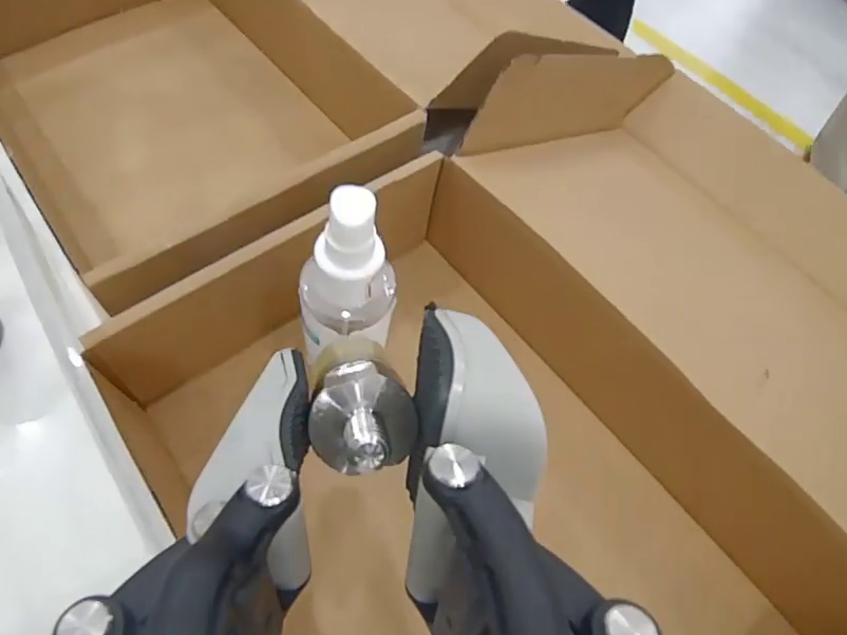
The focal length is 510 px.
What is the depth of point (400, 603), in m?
0.235
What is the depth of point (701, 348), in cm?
23.8
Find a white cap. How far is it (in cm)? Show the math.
Pixel: (347, 250)
Edge pixels: (349, 185), (349, 293)
Size in pixels = 293 - 185 = 108 px
True size ≈ 3.8 cm
Depth = focal length × true size / size in pixels = 510 × 3.8 / 108 = 17.9 cm
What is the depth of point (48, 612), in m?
0.231
